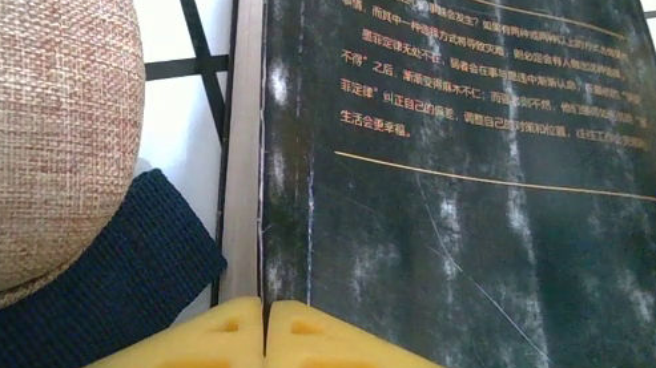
To tow the navy knitted strap near (36,346) toward the nearer side edge of the picture, do you pull it left?
(A) no (B) yes
(B) yes
The navy knitted strap near (36,346) lands on which side, left or right, if the image is flipped side-to-side?
(A) left (B) right
(B) right
